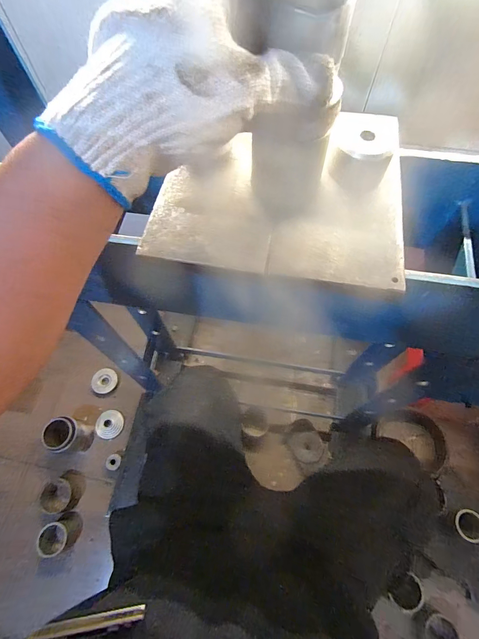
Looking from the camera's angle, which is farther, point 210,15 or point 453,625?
point 453,625

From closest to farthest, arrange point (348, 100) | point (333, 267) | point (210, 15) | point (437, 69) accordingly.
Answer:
point (210, 15)
point (333, 267)
point (437, 69)
point (348, 100)

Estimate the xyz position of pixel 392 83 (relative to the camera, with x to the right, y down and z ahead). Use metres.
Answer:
(0.265, -0.410, 0.559)

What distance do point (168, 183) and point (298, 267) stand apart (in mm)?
139

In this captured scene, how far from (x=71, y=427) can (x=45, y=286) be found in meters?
0.746

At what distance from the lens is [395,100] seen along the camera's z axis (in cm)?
57.7

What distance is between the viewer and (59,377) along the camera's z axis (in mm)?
972

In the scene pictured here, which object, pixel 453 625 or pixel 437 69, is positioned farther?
pixel 453 625

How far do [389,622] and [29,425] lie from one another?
3.298ft

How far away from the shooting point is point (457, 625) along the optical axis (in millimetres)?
683

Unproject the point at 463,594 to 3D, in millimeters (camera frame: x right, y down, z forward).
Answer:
(485, 597, 697)

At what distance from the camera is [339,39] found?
0.552 ft

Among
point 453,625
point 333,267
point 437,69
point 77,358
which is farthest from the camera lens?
point 77,358

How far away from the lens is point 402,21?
49.0 cm

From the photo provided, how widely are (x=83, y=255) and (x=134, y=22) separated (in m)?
0.114

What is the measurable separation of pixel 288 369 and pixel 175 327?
1.214 ft

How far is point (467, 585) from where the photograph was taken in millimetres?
701

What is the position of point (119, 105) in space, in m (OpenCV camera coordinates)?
(-0.051, -0.091, 0.136)

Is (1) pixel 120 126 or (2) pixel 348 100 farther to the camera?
(2) pixel 348 100

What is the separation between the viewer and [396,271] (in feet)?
0.767

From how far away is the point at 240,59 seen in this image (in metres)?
0.147

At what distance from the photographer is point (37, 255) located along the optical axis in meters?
0.166

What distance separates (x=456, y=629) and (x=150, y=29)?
105.1cm
